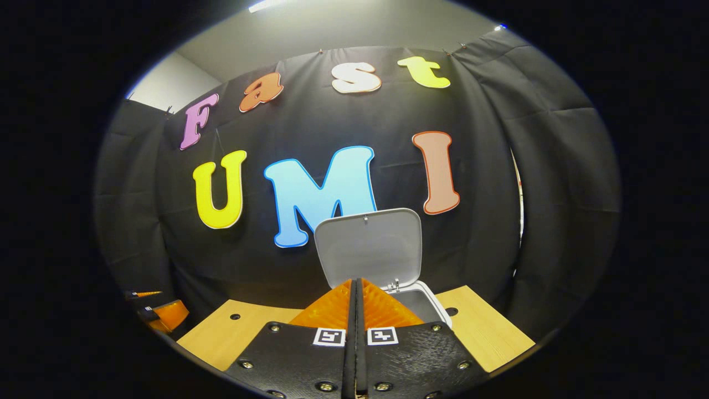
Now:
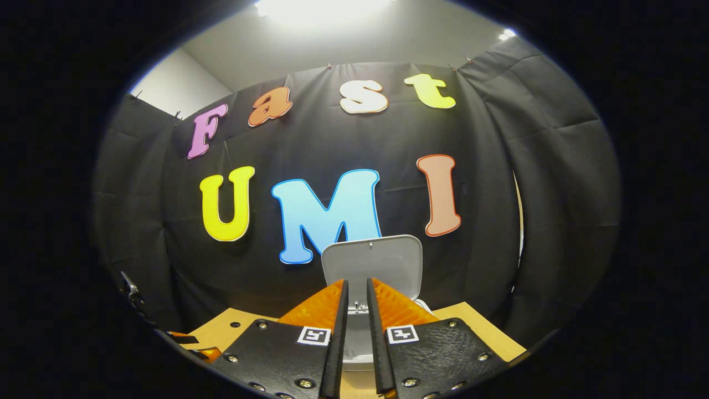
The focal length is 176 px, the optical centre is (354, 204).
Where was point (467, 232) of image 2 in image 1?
[466, 211]
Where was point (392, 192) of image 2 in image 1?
[387, 168]
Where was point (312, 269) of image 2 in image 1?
[308, 252]
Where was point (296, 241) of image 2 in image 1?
[290, 223]
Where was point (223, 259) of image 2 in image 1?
[219, 248]
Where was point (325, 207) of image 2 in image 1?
[319, 186]
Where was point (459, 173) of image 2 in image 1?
[456, 151]
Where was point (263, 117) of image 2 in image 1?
[254, 102]
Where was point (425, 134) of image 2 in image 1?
[420, 112]
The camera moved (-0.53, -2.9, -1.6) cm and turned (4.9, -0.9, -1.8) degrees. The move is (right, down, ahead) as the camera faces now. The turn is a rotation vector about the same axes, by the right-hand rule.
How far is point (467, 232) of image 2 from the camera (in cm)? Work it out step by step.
Match in image 1: (466, 211)
Lens distortion: too large to triangulate
Depth by eye ≈ 54.4 cm
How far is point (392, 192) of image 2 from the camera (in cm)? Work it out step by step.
Match in image 1: (387, 168)
Lens distortion: small
Without the rotation = (387, 168) rotated by (-4.9, 0.9, 1.8) degrees = (390, 184)
Shift in y = 184 − 192 = -8 px, too small to triangulate
Depth by eye ≈ 53.0 cm
